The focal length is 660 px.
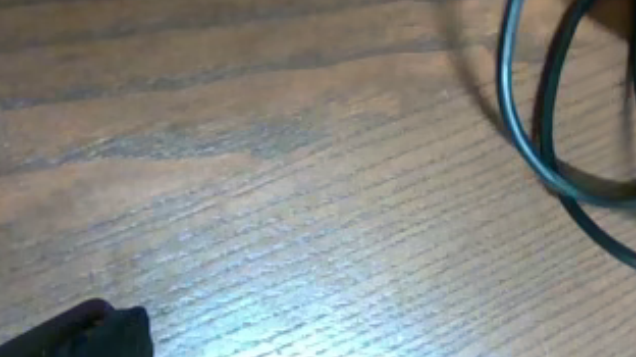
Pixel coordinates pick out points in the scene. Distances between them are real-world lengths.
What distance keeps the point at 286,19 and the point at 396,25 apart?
3.3 cm

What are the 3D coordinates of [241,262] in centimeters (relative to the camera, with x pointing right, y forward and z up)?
(-1.9, 18.7, -2.2)

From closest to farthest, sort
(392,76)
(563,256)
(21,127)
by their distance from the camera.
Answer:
(21,127) < (392,76) < (563,256)

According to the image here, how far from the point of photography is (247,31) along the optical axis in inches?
7.17

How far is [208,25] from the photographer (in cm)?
17.9

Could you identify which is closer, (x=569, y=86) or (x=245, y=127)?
(x=245, y=127)

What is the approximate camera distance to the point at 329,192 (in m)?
0.192

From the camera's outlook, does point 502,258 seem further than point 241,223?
Yes

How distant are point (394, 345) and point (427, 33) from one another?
93 mm

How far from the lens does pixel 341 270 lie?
19.4 cm

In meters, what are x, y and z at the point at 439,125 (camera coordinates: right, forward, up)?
(0.037, 0.199, 0.016)

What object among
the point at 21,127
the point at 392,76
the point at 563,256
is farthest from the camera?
the point at 563,256

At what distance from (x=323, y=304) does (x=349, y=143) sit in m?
0.046

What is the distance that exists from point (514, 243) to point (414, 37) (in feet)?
0.240

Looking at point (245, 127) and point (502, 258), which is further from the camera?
point (502, 258)

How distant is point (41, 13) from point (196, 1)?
35 millimetres

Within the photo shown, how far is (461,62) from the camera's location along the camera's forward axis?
199 mm

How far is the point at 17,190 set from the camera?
17.2 cm

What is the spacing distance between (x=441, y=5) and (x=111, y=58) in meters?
0.093

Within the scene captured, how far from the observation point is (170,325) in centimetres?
18.4

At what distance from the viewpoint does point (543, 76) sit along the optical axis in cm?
20.7

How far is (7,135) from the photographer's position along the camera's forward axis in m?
0.170

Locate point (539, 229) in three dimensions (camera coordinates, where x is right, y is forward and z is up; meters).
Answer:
(0.072, 0.210, -0.017)
